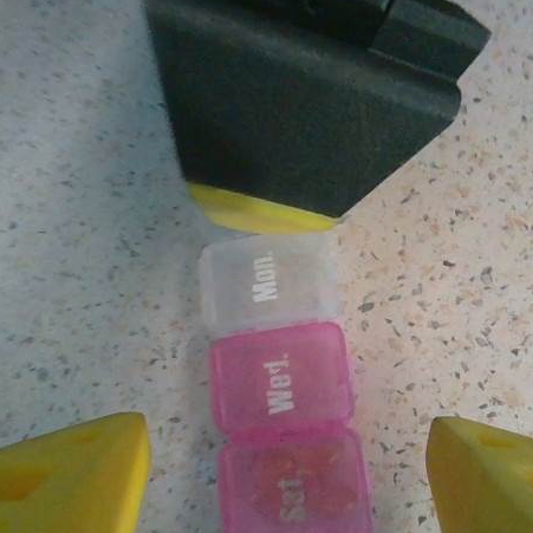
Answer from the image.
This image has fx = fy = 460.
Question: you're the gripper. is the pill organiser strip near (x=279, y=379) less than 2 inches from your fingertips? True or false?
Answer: True

